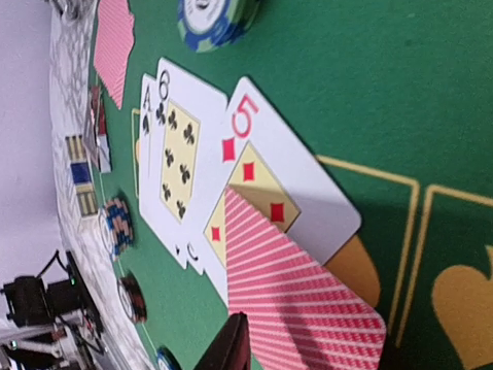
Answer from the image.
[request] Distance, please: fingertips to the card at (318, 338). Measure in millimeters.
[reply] 12
